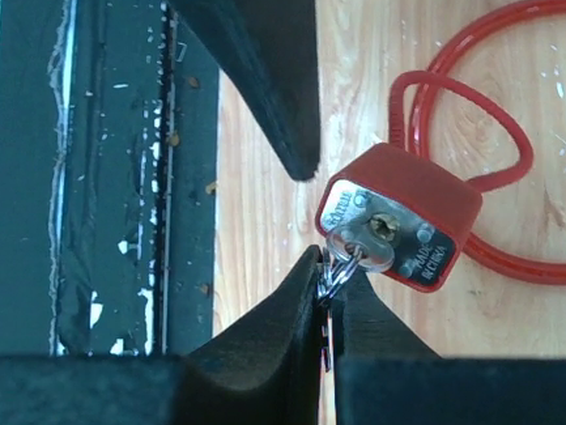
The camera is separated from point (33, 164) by 15.2 inches.
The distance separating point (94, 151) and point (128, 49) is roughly 2.8 inches.
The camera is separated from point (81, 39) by 15.4 inches.
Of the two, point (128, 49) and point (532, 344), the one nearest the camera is point (532, 344).
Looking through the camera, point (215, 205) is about 14.3 inches away.
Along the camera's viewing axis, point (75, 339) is 14.6 inches out.
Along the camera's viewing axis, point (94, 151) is 15.0 inches out.
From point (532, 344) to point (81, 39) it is 13.6 inches.
